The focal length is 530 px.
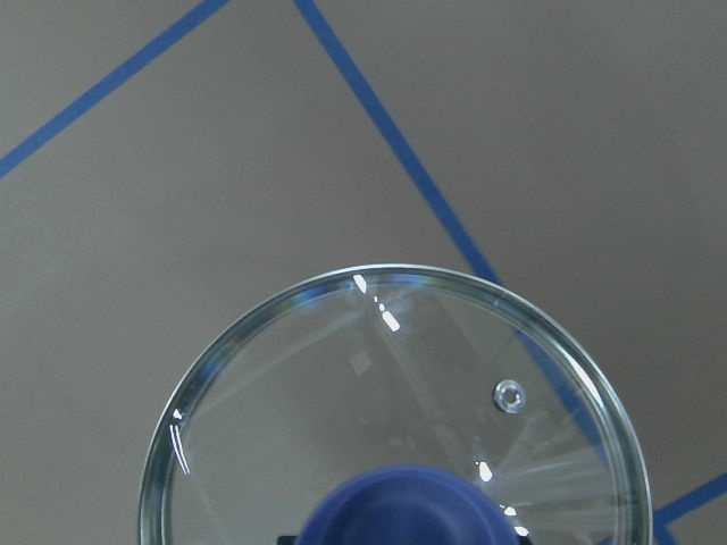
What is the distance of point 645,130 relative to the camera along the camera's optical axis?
294 millimetres

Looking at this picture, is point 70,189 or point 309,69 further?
point 70,189

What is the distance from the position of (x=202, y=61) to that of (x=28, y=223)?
0.509ft

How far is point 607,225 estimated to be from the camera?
0.986 ft

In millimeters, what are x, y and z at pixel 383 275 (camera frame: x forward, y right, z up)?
(226, 9, 0)

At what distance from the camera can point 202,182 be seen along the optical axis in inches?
12.84

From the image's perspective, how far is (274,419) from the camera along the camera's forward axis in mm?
298

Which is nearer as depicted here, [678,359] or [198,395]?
[198,395]

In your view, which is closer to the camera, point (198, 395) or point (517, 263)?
point (198, 395)

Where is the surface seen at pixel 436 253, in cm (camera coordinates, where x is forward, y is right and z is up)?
(31.3, 4.4, 1.3)

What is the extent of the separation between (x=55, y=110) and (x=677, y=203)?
0.380 metres

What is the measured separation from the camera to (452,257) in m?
0.312

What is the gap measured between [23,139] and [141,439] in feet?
0.686

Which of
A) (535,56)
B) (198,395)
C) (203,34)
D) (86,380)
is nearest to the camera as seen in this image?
(198,395)

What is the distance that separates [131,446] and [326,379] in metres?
0.153

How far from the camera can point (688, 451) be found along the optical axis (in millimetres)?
305

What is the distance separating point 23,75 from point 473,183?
0.956 feet

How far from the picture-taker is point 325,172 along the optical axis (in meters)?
0.317

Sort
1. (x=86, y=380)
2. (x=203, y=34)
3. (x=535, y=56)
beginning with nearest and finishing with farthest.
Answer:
(x=535, y=56) < (x=203, y=34) < (x=86, y=380)

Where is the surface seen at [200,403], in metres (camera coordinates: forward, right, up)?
(0.227, -0.070, -0.056)

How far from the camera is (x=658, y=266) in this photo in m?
0.299

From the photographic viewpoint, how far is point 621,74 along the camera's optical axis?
0.294 meters

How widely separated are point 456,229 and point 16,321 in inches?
11.55
